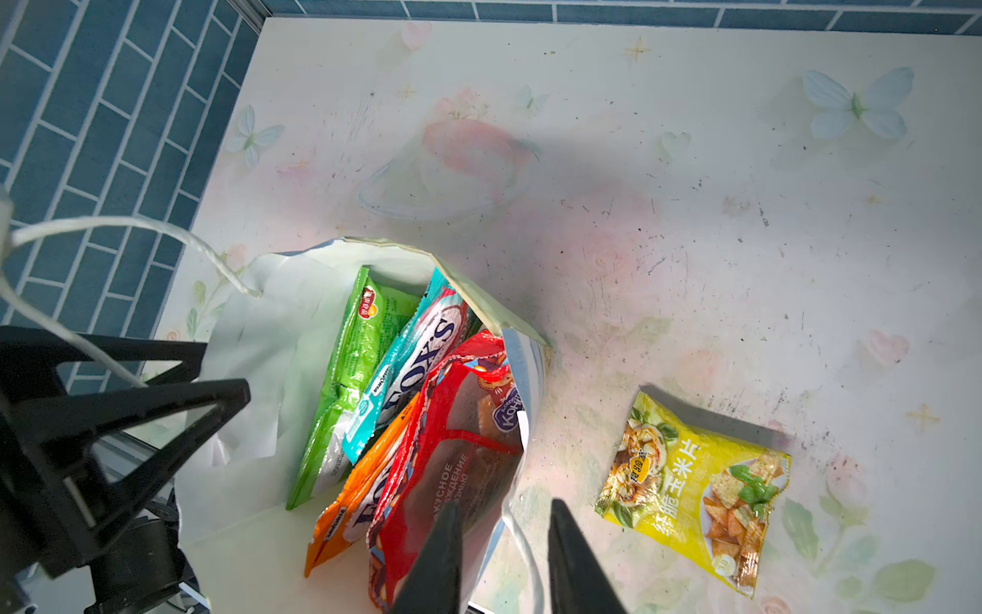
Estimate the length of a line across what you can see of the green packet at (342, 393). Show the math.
True span ≈ 16.6 cm
Opposite edges: (293, 508), (388, 288)
Span in the image = √((388 − 293)² + (508 − 288)²) = 240 px
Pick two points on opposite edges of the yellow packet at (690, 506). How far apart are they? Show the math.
True span ≈ 11.3 cm
Opposite edges: (672, 548), (721, 434)
Span in the image = √((721 − 672)² + (548 − 434)²) = 124 px
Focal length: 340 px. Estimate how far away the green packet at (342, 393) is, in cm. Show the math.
Distance from the camera = focal length × true span ÷ span in the image = 340 × 16.6 ÷ 240 = 23.5 cm
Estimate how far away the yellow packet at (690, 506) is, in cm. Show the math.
Distance from the camera = focal length × true span ÷ span in the image = 340 × 11.3 ÷ 124 = 31.0 cm
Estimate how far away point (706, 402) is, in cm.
37.1
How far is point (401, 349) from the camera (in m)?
0.231
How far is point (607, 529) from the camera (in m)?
0.372
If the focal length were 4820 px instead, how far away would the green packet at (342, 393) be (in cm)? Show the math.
Distance from the camera = focal length × true span ÷ span in the image = 4820 × 16.6 ÷ 240 = 333.4 cm
